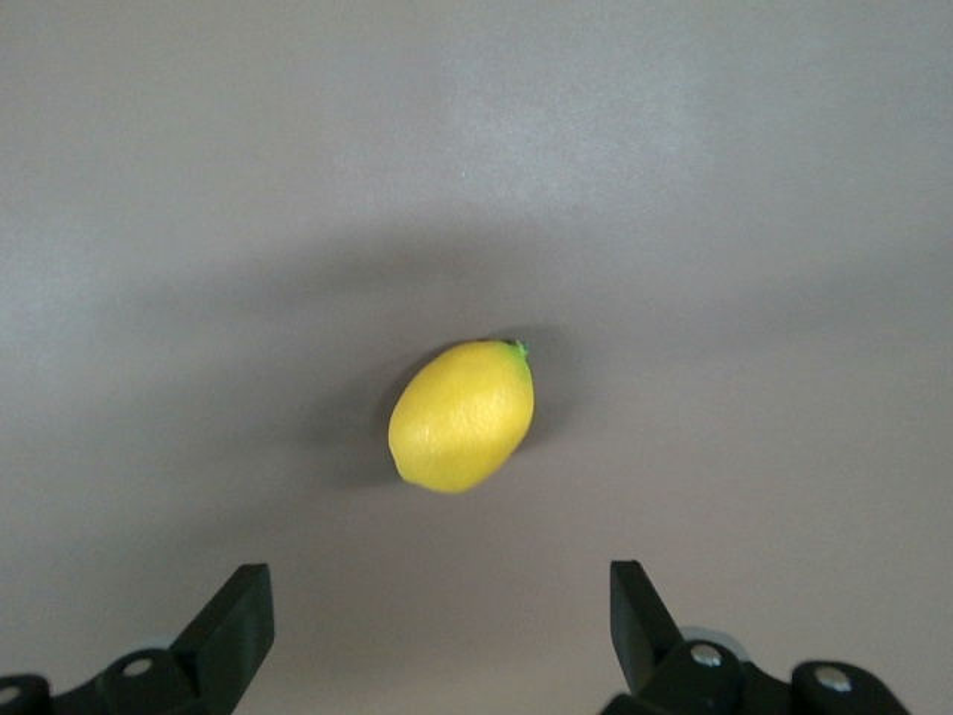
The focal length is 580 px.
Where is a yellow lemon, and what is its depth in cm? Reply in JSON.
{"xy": [462, 416], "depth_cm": 27.8}
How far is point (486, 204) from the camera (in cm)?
30.7
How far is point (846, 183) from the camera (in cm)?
30.4
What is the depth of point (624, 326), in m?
0.323
